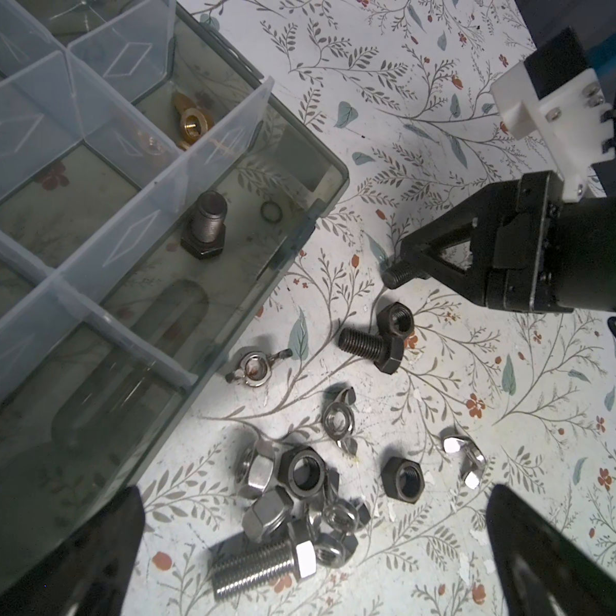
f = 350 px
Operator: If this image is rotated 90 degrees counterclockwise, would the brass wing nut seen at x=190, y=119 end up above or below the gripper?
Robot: below
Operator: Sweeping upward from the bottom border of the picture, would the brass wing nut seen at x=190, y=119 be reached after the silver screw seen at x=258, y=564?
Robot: yes
